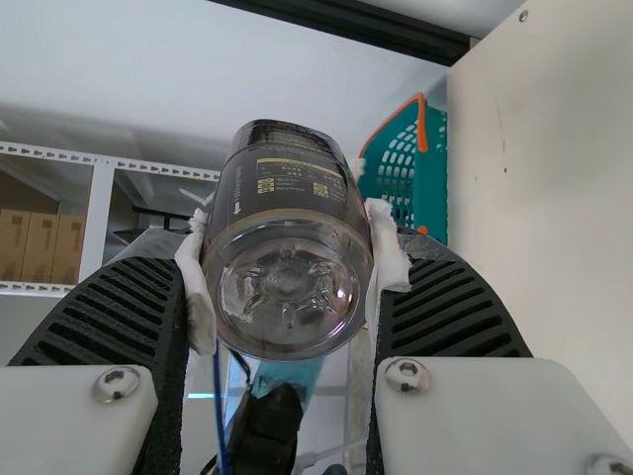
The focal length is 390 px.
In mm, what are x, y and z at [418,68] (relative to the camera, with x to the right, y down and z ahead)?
(198, -326, 751)

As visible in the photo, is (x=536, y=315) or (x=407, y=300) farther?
(x=536, y=315)

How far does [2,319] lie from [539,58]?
2.517 metres

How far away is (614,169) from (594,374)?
0.678ft

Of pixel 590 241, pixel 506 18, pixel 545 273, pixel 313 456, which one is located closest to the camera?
pixel 590 241

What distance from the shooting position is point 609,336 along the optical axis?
376 millimetres

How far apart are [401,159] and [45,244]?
98.0 centimetres

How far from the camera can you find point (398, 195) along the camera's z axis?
35.06 inches

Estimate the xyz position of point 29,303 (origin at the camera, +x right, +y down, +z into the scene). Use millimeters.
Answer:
(-1530, 353, 2039)

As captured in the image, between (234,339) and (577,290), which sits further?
(577,290)

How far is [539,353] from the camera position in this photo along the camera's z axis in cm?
44.9

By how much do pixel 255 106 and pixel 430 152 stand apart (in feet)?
1.550

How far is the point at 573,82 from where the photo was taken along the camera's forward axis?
437mm

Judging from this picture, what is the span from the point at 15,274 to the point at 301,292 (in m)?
1.223

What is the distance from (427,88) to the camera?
2.685ft

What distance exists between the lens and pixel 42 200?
1.552 metres

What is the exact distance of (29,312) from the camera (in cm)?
203.1

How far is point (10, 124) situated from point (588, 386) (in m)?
1.395

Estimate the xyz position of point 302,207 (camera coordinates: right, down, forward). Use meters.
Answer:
(-0.004, -0.008, 0.111)

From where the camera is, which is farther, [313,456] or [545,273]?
[313,456]

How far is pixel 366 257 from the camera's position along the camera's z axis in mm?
113

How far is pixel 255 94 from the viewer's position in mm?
875

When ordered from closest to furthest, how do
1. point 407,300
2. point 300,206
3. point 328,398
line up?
point 407,300 → point 300,206 → point 328,398
